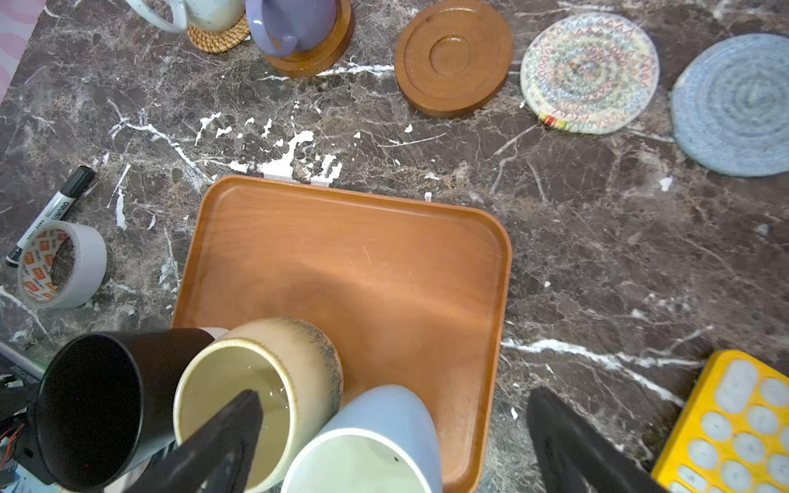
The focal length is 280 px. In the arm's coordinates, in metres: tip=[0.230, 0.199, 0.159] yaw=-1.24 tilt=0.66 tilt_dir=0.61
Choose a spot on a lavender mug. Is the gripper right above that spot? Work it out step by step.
Lavender mug: pixel (297, 23)
Going straight down, the gripper lands at: (424, 339)
Error right in the image ≈ -0.110 m
Error up in the image ≈ 0.273 m
Image right, in the arm's axes = (cos(yaw), sin(yaw)) = (cos(-1.24), sin(-1.24)) = (0.325, -0.946)
Image up, in the arm's axes = (-sin(yaw), cos(yaw)) = (0.946, 0.325)
Move = error right × image right + error up × image up = -0.110 × (0.325, -0.946) + 0.273 × (0.946, 0.325) = (0.223, 0.193) m
New position = tip + move = (0.230, 0.199) + (0.223, 0.193) = (0.453, 0.392) m
Distance to move = √(0.223² + 0.193²) = 0.295 m
Lined up (within 0.02 m)? 0.295 ≥ 0.02, so no
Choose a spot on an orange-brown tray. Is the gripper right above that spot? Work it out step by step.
Orange-brown tray: pixel (390, 271)
Going straight down, the gripper lands at: (424, 339)
Error right in the image ≈ -0.030 m
Error up in the image ≈ 0.055 m
Image right, in the arm's axes = (cos(yaw), sin(yaw)) = (cos(-1.24), sin(-1.24)) = (0.325, -0.946)
Image up, in the arm's axes = (-sin(yaw), cos(yaw)) = (0.946, 0.325)
Move = error right × image right + error up × image up = -0.030 × (0.325, -0.946) + 0.055 × (0.946, 0.325) = (0.042, 0.046) m
New position = tip + move = (0.230, 0.199) + (0.042, 0.046) = (0.272, 0.245) m
Distance to move = √(0.042² + 0.046²) = 0.062 m
Lined up (within 0.02 m)? 0.062 ≥ 0.02, so no
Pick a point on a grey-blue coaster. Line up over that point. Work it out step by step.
Grey-blue coaster: pixel (716, 114)
Going straight down, the gripper lands at: (424, 339)
Error right in the image ≈ 0.230 m
Error up in the image ≈ 0.165 m
Image right, in the arm's axes = (cos(yaw), sin(yaw)) = (cos(-1.24), sin(-1.24)) = (0.325, -0.946)
Image up, in the arm's axes = (-sin(yaw), cos(yaw)) = (0.946, 0.325)
Move = error right × image right + error up × image up = 0.230 × (0.325, -0.946) + 0.165 × (0.946, 0.325) = (0.231, -0.164) m
New position = tip + move = (0.230, 0.199) + (0.231, -0.164) = (0.461, 0.035) m
Distance to move = √(0.231² + (-0.164)²) = 0.283 m
Lined up already (within 0.02 m)? 0.283 ≥ 0.02, so no
